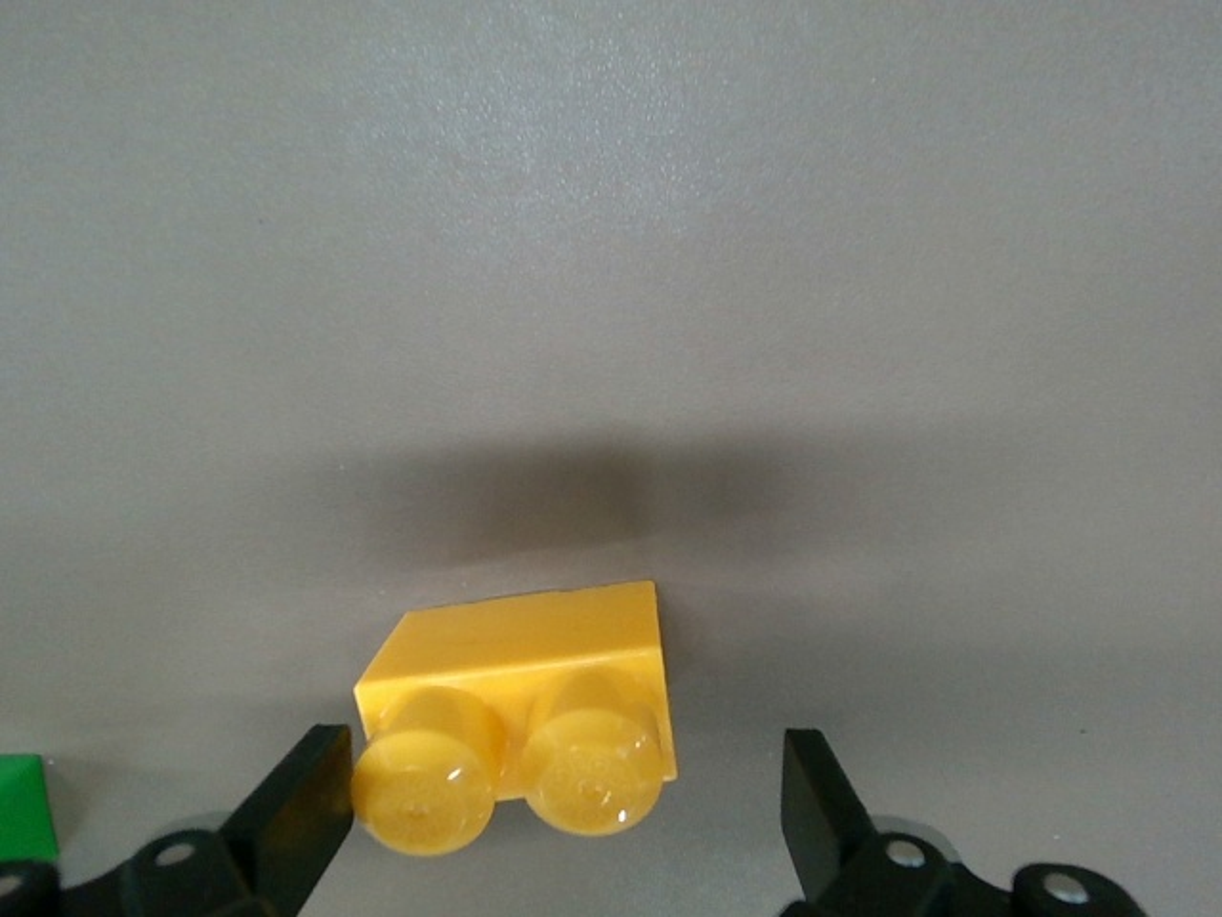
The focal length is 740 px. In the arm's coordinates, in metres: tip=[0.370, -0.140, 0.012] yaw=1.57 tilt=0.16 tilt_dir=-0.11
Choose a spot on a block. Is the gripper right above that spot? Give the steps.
Block: pixel (527, 698)
Where the gripper would land: (577, 693)
Gap right in the image: about -0.006 m
Gap up in the image: about 0.022 m
Image right, in the arm's axes = (cos(yaw), sin(yaw)) = (cos(1.57), sin(1.57)) = (0.001, 1.000)
Image up, in the arm's axes = (-sin(yaw), cos(yaw)) = (-1.000, 0.001)
Move = gap right * image right + gap up * image up = -0.006 * (0.001, 1.000) + 0.022 * (-1.000, 0.001) = (-0.022, -0.006) m
New position = tip + move = (0.370, -0.140) + (-0.022, -0.006) = (0.348, -0.146) m
Length of the move = sqrt((-0.022)^2 + (-0.006)^2) = 0.023 m
Lined up (within 0.02 m)? 0.023 >= 0.02, so no
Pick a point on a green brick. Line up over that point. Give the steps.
Green brick: pixel (35, 835)
Where the gripper would land: (577, 693)
Gap right in the image: about -0.140 m
Gap up in the image: about -0.034 m
Image right, in the arm's axes = (cos(yaw), sin(yaw)) = (cos(1.57), sin(1.57)) = (0.001, 1.000)
Image up, in the arm's axes = (-sin(yaw), cos(yaw)) = (-1.000, 0.001)
Move = gap right * image right + gap up * image up = -0.140 * (0.001, 1.000) + (-0.034) * (-1.000, 0.001) = (0.034, -0.140) m
New position = tip + move = (0.370, -0.140) + (0.034, -0.140) = (0.404, -0.280) m
Length of the move = sqrt(0.034^2 + (-0.140)^2) = 0.144 m
Already lined up (within 0.02 m)? 0.144 >= 0.02, so no
